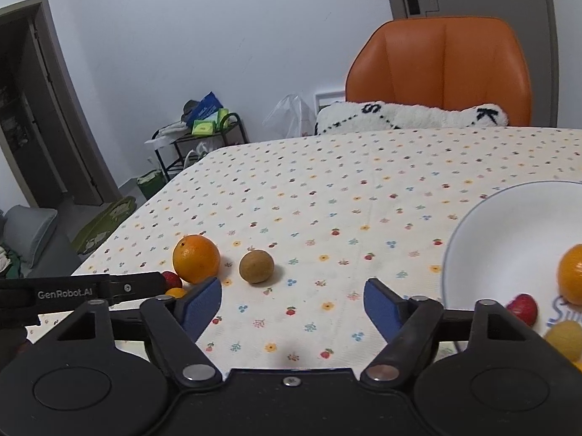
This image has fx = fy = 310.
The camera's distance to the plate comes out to 17.9 centimetres.
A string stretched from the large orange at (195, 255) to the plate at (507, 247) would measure 23.6 centimetres.
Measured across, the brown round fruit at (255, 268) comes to 2.7 centimetres.
